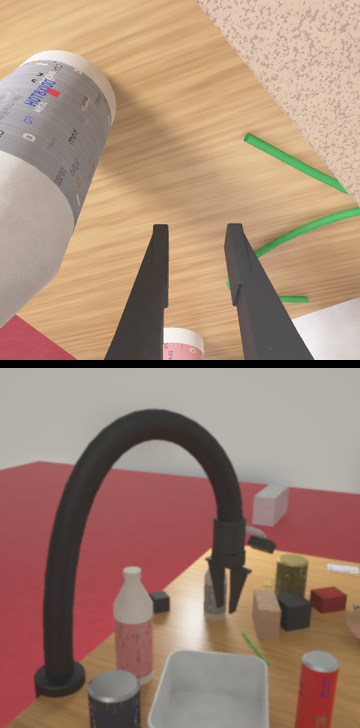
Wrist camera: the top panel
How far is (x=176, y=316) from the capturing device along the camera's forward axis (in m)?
0.31

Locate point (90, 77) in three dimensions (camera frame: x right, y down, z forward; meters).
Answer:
(-0.042, -0.048, 0.147)

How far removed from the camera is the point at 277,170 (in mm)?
198

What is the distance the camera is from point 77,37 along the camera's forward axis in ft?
0.49

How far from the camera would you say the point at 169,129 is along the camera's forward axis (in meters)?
0.18

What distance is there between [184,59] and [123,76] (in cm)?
3.3

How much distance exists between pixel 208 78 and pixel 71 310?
0.835 ft

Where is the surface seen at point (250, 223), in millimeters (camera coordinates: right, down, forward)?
(51, 32, 227)

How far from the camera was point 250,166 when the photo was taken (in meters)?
0.20

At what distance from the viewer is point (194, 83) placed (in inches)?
6.42

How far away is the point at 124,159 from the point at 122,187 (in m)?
0.02

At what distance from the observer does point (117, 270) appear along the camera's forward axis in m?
0.26

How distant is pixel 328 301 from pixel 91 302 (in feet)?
0.72

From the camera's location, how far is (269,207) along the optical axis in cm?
21.7

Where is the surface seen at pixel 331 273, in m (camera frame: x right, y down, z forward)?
(0.130, 0.080, 0.265)

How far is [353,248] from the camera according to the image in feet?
0.80

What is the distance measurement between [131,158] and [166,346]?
0.21 metres
